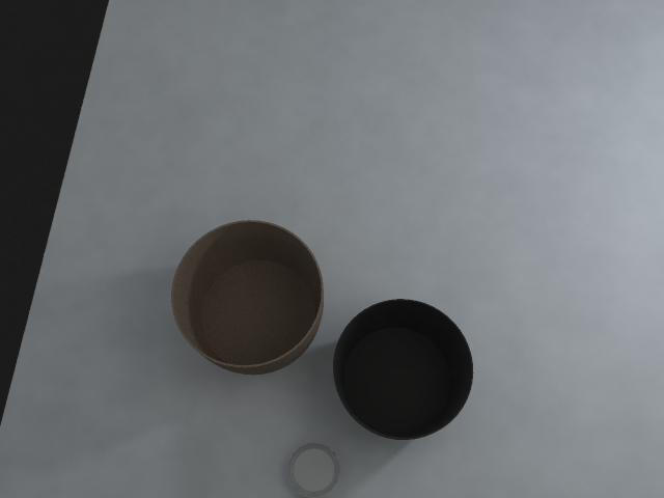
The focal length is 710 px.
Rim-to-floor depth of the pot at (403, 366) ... 3.9 inches
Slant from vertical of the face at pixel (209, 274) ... 11 degrees
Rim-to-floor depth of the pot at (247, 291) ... 4.7 inches
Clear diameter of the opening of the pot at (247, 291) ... 7.0 inches
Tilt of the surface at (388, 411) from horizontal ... 0 degrees
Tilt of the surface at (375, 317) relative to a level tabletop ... 83 degrees
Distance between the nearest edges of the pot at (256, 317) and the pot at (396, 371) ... 1.2 inches
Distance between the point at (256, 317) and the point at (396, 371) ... 7.9 inches
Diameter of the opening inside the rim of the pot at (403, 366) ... 6.3 inches
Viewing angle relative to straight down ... 19 degrees
